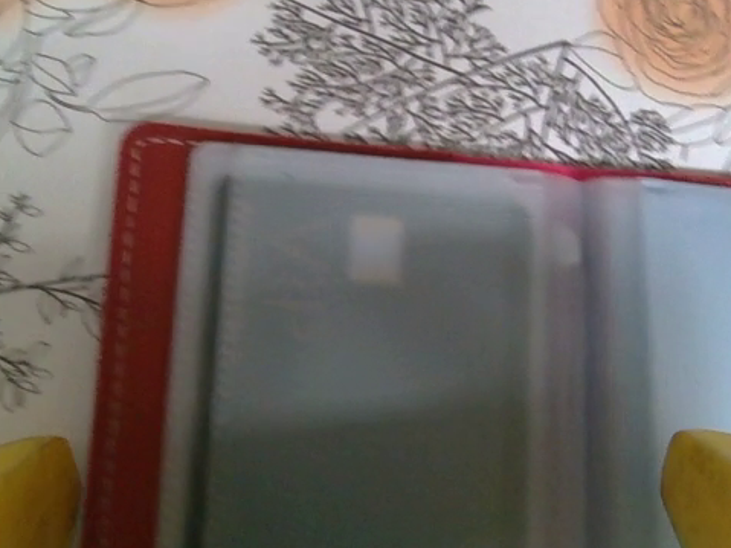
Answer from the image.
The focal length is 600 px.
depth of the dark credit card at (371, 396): 0.103m
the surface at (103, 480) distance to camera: 0.098m
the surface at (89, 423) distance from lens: 0.099m
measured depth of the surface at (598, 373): 0.110m
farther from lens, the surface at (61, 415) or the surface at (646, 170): the surface at (646, 170)
